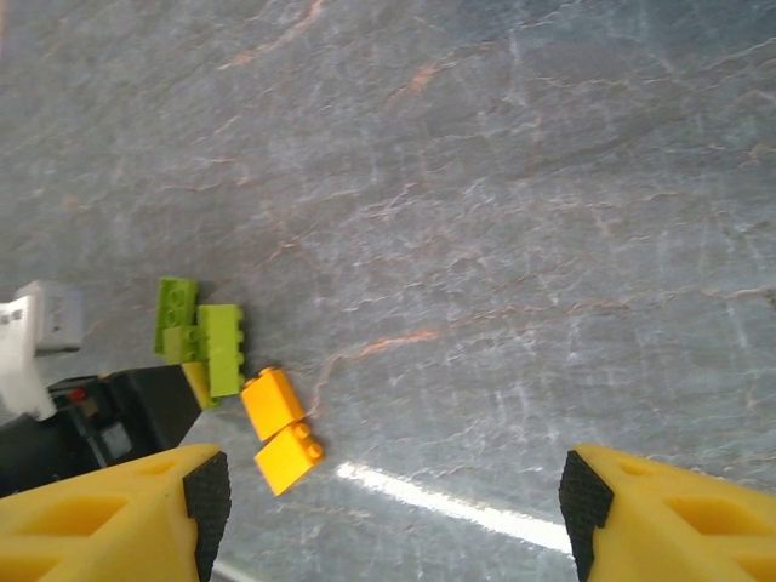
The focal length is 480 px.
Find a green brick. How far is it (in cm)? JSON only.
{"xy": [220, 332], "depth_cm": 34.0}
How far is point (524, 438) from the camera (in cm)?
26.9
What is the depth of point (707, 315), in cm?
23.5
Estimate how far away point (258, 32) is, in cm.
37.6
